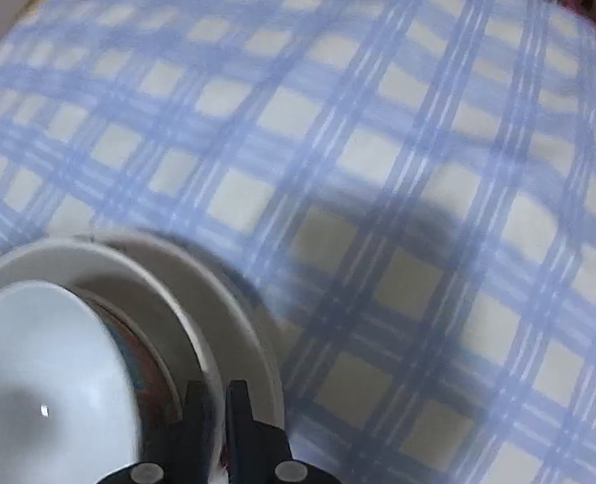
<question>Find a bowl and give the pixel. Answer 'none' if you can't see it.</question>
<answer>column 40, row 398</answer>
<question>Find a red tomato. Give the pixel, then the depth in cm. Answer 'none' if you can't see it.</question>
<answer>none</answer>
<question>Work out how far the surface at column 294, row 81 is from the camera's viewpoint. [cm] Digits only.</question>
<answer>23.8</answer>
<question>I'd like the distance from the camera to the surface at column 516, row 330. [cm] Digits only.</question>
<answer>18.2</answer>
